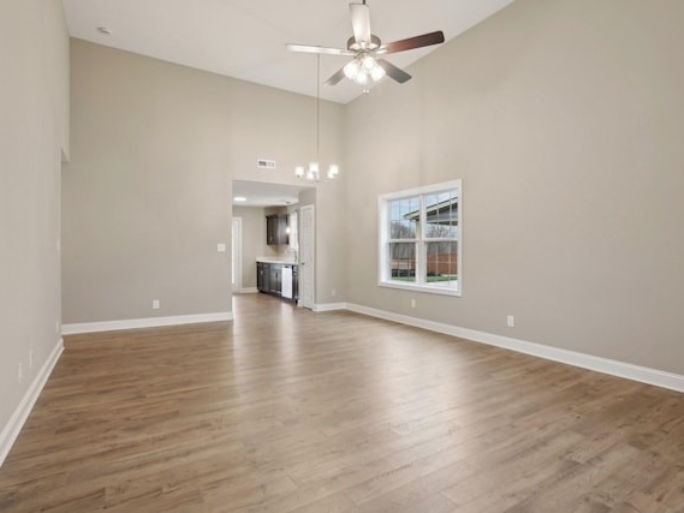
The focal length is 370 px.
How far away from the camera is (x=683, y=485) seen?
1839 mm

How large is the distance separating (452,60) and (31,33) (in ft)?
15.3

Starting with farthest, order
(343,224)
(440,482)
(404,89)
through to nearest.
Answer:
(343,224), (404,89), (440,482)

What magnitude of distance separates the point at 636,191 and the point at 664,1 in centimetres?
162

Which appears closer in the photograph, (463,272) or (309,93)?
(463,272)

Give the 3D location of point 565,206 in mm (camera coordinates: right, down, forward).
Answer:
(2367, -534, 3868)

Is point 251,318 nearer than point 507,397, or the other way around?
point 507,397

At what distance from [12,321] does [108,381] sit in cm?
127

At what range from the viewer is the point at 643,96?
3261mm

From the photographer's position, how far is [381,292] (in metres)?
6.69

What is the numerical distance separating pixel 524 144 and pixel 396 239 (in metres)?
2.75

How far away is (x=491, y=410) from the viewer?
2.73 m

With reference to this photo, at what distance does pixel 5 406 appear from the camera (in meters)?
2.27

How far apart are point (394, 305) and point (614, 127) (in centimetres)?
394

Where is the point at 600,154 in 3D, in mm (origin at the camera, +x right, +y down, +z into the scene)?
(2525, -998, 3561)

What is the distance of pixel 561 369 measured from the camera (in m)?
3.66

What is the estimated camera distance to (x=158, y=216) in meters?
5.96

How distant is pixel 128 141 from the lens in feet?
18.8

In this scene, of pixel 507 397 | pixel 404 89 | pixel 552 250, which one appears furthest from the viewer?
pixel 404 89

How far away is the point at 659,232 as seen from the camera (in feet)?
10.4

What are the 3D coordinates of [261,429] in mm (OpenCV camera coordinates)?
(-532, 1147, 2481)

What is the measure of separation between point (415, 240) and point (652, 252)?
10.7 ft

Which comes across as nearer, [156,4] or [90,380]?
[90,380]
